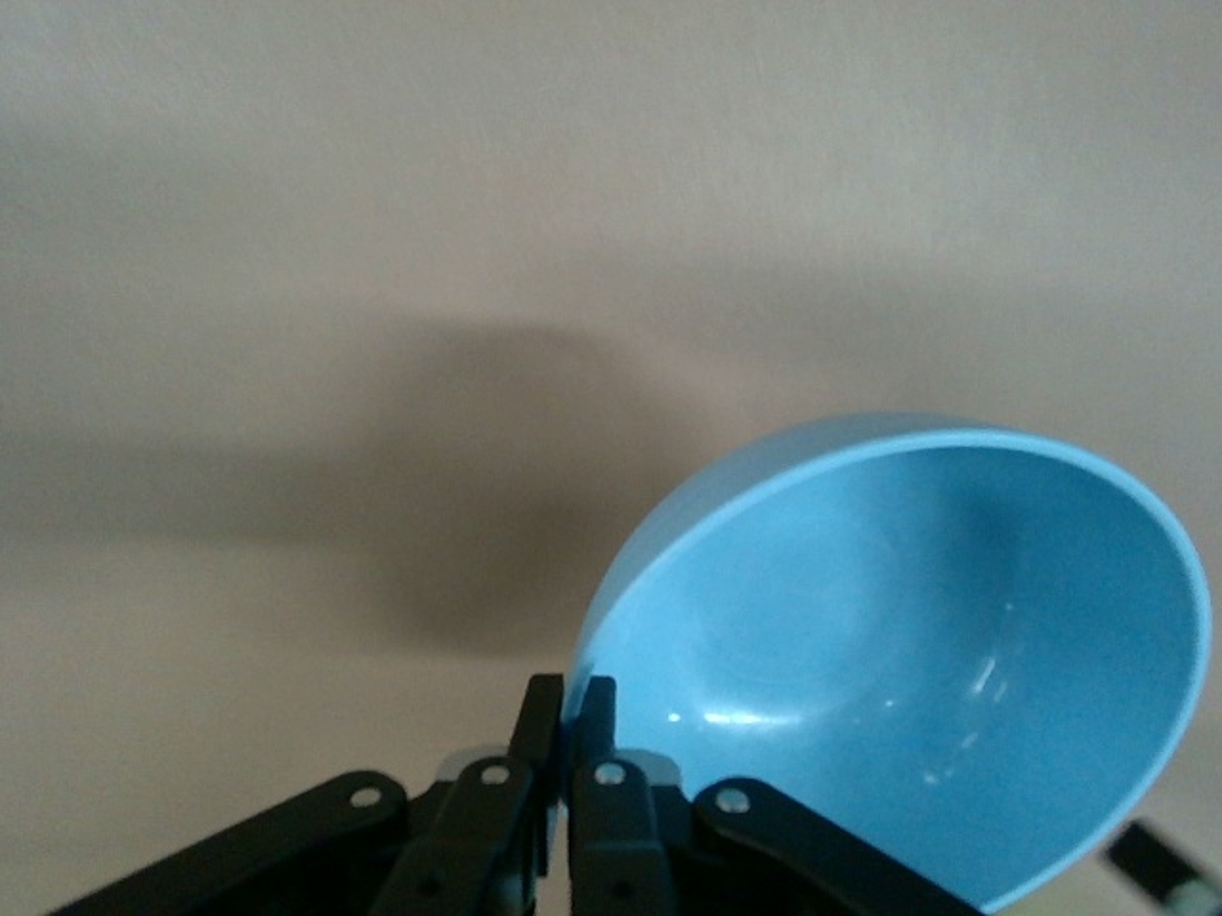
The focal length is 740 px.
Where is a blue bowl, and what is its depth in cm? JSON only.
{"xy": [930, 624], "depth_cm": 19.9}
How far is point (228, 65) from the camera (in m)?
0.215
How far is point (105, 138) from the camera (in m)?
0.216
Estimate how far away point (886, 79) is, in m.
0.251
